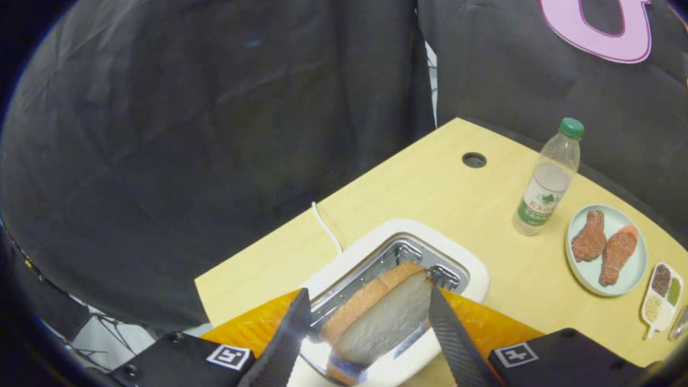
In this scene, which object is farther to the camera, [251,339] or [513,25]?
[513,25]

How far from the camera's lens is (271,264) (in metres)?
0.416

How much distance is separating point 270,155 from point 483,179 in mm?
498

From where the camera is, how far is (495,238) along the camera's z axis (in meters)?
0.353

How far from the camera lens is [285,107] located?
572 mm

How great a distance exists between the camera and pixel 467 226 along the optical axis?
0.384 m

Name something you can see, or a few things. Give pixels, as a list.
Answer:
- bread slice (379,315)

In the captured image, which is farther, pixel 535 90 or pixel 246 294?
pixel 535 90

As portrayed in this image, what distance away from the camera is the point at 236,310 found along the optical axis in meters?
0.355

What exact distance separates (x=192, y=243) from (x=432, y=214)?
642mm

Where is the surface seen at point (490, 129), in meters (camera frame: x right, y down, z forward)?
(0.385, -0.198, 0.584)

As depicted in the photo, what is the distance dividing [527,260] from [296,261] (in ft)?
1.229

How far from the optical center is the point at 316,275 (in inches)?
8.08

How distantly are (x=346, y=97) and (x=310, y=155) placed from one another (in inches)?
7.94

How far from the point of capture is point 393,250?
0.215m

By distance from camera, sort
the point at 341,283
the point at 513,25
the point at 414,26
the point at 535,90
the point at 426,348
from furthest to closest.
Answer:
the point at 414,26 → the point at 535,90 → the point at 513,25 → the point at 341,283 → the point at 426,348

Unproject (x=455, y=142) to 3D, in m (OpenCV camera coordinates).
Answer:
(0.263, -0.141, 0.556)

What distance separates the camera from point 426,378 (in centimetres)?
22.3
